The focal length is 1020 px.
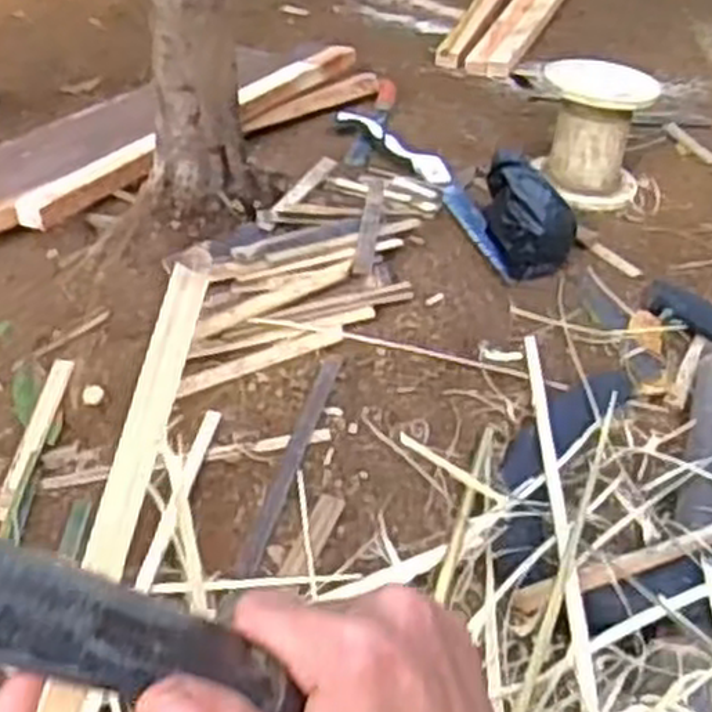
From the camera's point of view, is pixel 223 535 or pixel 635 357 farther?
pixel 635 357

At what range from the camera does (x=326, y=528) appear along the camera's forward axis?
1.125m

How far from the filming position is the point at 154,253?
55.37 inches

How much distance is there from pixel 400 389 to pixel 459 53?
127.0 cm

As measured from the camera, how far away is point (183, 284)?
1.115 ft

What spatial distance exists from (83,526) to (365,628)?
2.796 feet

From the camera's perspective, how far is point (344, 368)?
1.267 meters

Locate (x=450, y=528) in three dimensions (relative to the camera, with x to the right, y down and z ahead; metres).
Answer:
(0.104, 0.190, 1.127)

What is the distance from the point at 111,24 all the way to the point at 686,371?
1.826 metres

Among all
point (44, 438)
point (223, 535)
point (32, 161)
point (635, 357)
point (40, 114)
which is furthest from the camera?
point (40, 114)

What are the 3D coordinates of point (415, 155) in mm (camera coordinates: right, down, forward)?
(102, -344, 1723)

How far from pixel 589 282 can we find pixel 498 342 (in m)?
0.253

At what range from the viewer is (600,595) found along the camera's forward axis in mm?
1009

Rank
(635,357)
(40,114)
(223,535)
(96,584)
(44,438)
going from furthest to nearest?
(40,114) > (635,357) > (44,438) > (223,535) > (96,584)

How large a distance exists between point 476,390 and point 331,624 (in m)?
0.961

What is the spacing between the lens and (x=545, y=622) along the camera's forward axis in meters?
0.971

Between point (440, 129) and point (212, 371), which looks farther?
point (440, 129)

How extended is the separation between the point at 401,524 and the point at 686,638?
32.5 cm

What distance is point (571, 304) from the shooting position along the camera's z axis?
1.489 meters

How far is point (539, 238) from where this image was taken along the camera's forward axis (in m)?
1.439

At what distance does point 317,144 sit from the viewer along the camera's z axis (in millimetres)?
1858

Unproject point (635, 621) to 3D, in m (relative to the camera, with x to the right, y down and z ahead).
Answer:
(0.268, 0.254, 0.971)

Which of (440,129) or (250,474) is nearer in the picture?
(250,474)
